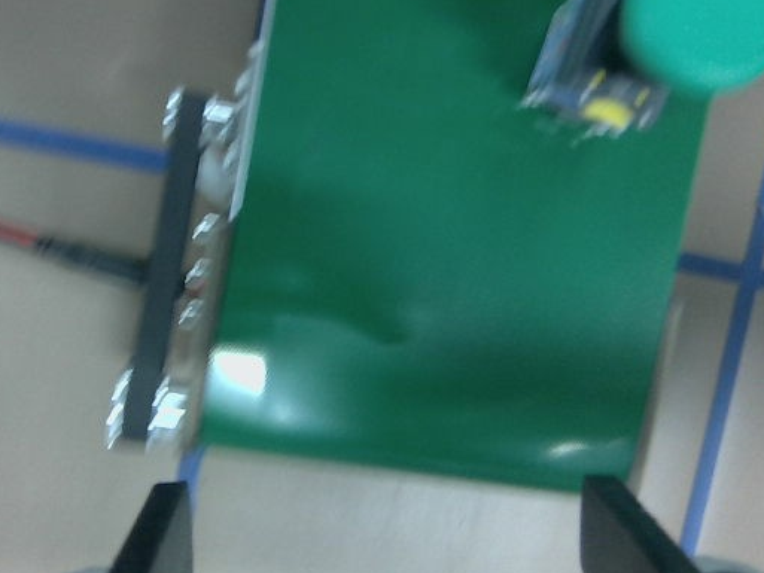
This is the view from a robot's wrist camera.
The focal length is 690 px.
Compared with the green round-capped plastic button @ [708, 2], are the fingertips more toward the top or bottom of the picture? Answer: The fingertips are closer to the bottom edge than the green round-capped plastic button @ [708, 2].
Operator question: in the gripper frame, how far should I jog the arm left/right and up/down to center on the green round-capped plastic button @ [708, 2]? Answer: Aligning the claw with the green round-capped plastic button @ [708, 2] in the gripper's own frame takes 3.3 in to the right and 4.6 in up.
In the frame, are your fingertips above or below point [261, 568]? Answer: The fingertips appear above point [261, 568] in the frame.
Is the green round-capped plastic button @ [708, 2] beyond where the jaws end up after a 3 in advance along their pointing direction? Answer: No
